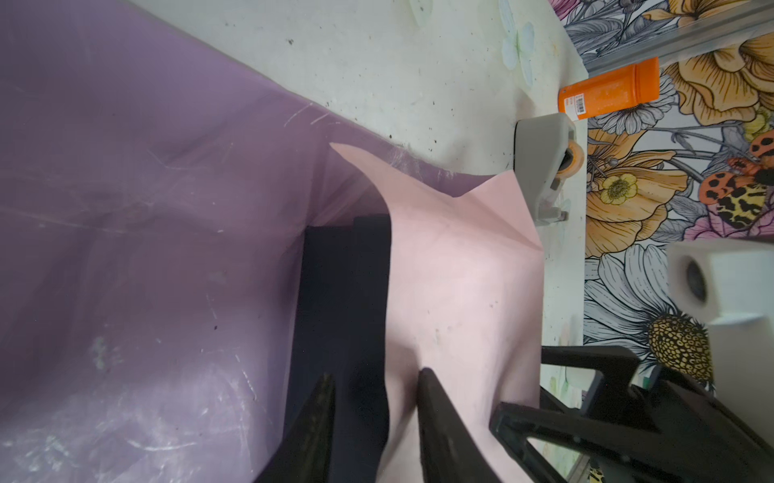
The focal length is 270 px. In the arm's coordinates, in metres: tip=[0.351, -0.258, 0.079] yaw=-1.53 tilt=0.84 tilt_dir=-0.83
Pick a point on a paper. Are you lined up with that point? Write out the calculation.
Paper: pixel (466, 252)
Going straight down, the gripper lands at: (375, 389)
Error right in the image ~ 0.042 m
Error up in the image ~ 0.043 m
Image right, in the arm's axes = (cos(yaw), sin(yaw)) = (cos(-1.53), sin(-1.53)) = (0.041, -0.999)
Image up, in the arm's axes = (-sin(yaw), cos(yaw)) = (0.999, 0.041)
Move = error right * image right + error up * image up = 0.042 * (0.041, -0.999) + 0.043 * (0.999, 0.041) = (0.045, -0.040) m
Target = tip + move = (0.351, -0.258) + (0.045, -0.040) = (0.396, -0.298) m
Distance to move = sqrt(0.045**2 + (-0.040)**2) = 0.060 m
Lined up (within 0.02 m)? 0.060 >= 0.02, so no
